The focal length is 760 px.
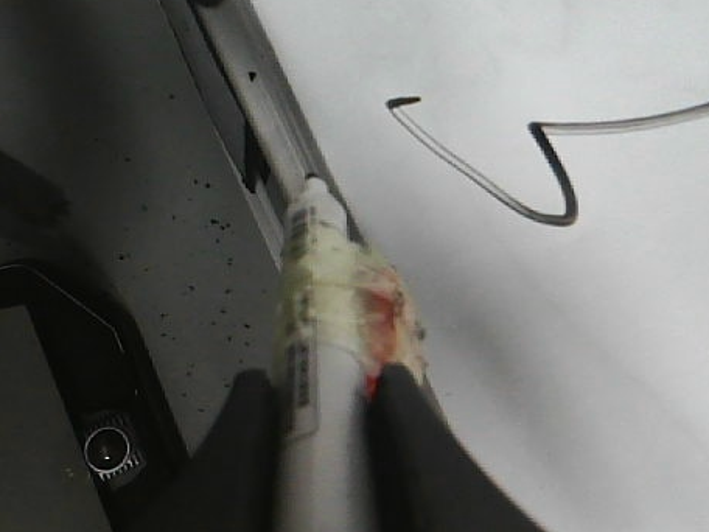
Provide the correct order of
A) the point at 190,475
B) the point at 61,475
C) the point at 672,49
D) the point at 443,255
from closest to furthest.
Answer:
the point at 190,475, the point at 672,49, the point at 443,255, the point at 61,475

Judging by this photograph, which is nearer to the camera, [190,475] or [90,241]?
[190,475]

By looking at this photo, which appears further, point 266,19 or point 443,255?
point 266,19

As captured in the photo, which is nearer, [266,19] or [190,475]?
[190,475]

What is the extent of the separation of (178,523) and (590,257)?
16.1 cm

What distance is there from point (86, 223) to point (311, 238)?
41.46 inches

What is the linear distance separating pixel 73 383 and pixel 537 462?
0.81 meters

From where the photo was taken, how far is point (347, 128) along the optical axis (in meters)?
0.25

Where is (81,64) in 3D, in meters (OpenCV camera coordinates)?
(-0.423, -0.312, 1.155)

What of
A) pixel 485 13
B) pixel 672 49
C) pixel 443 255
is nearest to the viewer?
pixel 672 49

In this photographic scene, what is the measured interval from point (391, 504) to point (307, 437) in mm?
14

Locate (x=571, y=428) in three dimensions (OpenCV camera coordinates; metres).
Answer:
(0.062, 0.046, 0.225)

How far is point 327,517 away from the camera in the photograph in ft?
0.28

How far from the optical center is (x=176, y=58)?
1.18 meters

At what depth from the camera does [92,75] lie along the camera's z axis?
45.48 inches

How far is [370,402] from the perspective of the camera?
108 mm

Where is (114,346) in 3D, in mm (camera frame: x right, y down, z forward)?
(-312, 104, 988)

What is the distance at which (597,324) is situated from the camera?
0.21 metres

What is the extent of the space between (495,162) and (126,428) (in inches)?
30.83

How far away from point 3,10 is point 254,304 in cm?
60.0

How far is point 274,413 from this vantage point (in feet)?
0.33

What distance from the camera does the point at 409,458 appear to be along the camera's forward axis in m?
0.09

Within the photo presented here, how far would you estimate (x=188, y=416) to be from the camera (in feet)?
3.62
